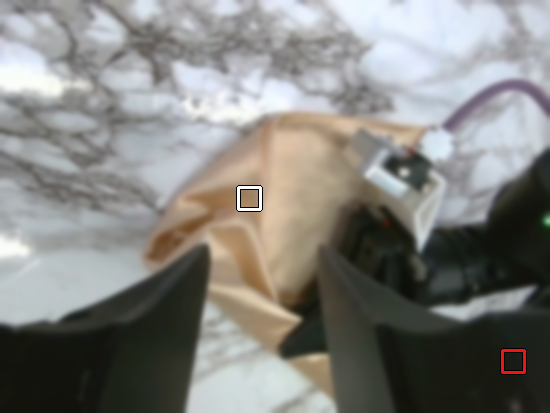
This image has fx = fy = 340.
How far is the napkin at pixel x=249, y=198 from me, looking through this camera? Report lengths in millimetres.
Around 232 millimetres
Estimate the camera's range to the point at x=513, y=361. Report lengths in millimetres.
Around 31 millimetres
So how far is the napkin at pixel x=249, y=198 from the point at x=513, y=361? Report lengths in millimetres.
Around 206 millimetres
